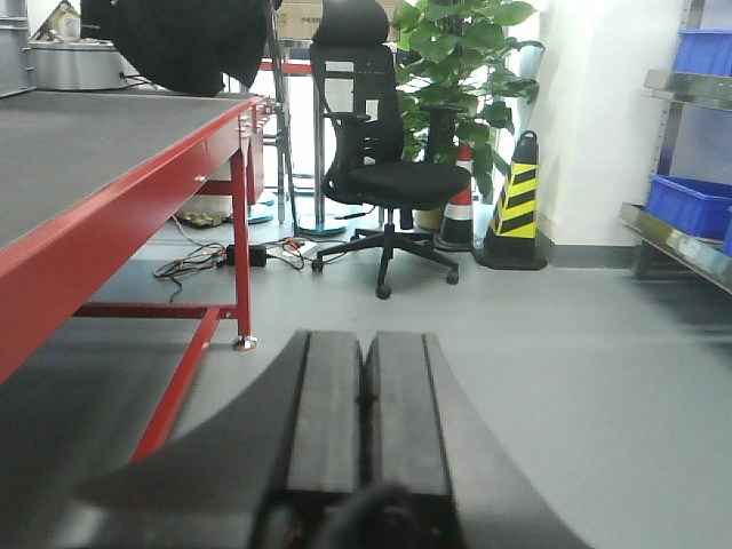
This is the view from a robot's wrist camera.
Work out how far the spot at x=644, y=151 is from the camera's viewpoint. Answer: 2438 millimeters
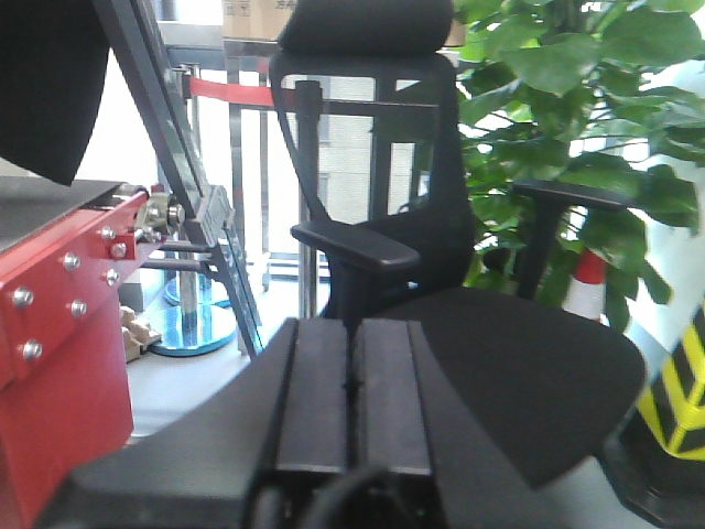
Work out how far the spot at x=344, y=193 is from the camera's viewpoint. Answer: 1064 millimeters
